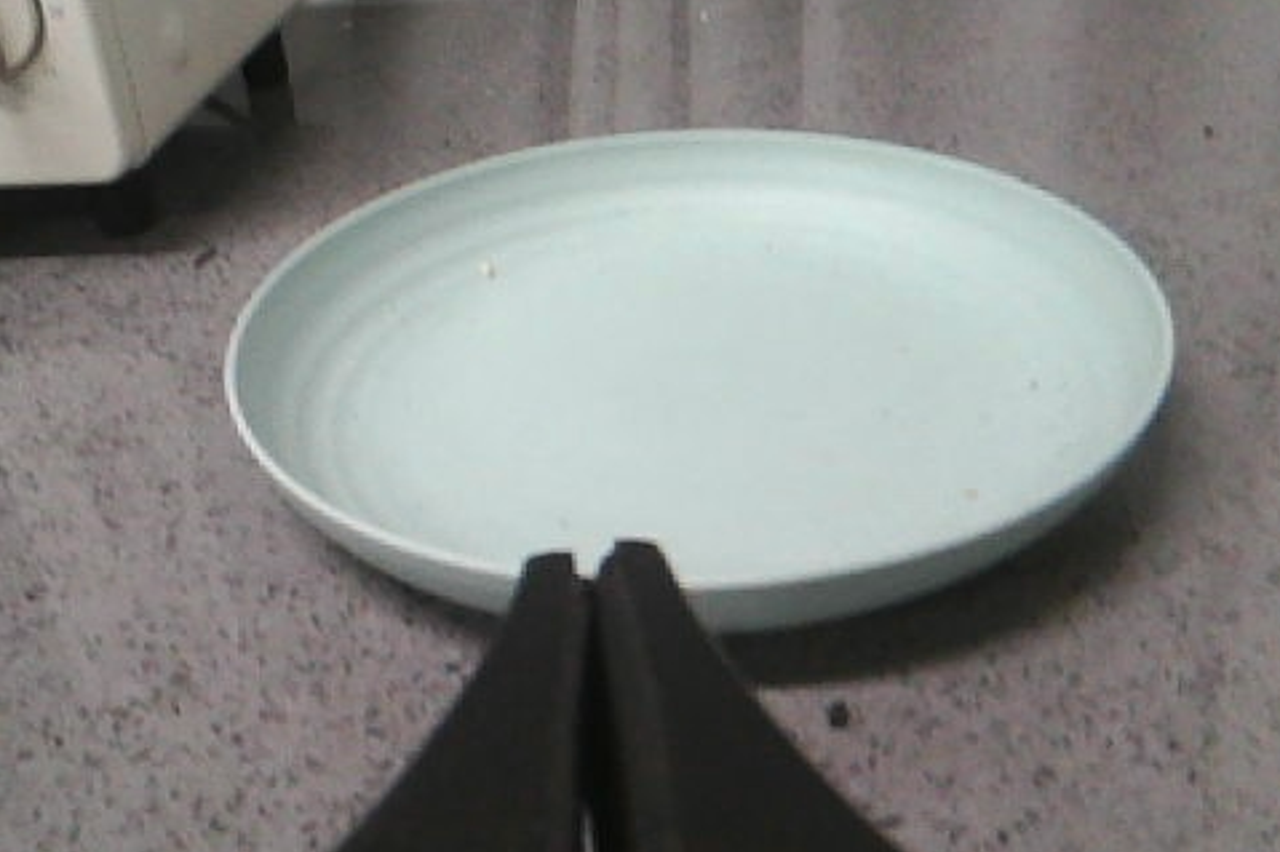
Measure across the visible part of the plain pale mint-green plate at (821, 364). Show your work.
Real span ~ 18.6 cm
Opposite edges: (228, 380), (1166, 380)
Span in pixels = 1166 - 228 = 938 px
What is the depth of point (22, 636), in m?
0.246
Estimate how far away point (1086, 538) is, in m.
0.252
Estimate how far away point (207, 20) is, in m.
0.431
